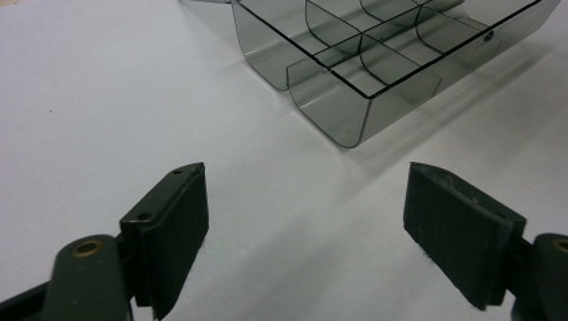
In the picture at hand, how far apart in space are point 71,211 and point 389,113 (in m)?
0.171

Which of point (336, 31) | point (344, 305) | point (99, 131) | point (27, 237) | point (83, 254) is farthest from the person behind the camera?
point (336, 31)

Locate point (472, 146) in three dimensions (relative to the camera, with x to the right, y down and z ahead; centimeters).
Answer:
(10.8, -0.8, 16.5)

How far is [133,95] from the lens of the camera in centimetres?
20.2

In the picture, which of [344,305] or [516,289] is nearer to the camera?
[516,289]

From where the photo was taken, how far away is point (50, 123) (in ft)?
0.615

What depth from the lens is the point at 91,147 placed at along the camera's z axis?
17.4cm

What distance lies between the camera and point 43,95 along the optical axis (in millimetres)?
204

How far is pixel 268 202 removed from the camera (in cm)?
14.8

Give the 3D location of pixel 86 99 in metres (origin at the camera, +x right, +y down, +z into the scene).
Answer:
(-0.137, -0.043, 0.201)

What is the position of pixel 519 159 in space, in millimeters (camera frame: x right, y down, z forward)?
(129, 0, 158)

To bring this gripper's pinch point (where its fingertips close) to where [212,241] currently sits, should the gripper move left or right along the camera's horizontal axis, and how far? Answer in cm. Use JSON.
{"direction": "left", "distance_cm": 4.3}

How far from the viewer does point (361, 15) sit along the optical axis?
0.827 feet

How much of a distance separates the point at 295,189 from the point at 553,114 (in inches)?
6.60

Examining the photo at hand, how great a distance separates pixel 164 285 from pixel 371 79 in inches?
7.17

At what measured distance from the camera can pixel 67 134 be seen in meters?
0.182

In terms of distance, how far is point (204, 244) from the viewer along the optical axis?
136 millimetres

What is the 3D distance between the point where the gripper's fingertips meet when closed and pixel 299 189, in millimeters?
40

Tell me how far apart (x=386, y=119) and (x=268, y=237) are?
8.6 cm

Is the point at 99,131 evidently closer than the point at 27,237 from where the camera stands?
No

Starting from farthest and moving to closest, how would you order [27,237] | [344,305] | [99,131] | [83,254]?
[99,131]
[27,237]
[344,305]
[83,254]

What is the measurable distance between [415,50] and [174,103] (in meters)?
0.181

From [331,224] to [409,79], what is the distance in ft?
0.251

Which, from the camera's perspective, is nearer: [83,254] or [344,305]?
[83,254]

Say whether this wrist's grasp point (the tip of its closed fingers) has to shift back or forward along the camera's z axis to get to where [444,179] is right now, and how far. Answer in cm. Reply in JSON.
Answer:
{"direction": "back", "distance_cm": 3.7}

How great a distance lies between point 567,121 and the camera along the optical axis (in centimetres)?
17.4

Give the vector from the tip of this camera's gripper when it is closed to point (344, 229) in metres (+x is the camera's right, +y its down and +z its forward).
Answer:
(0.019, 0.025, 0.024)
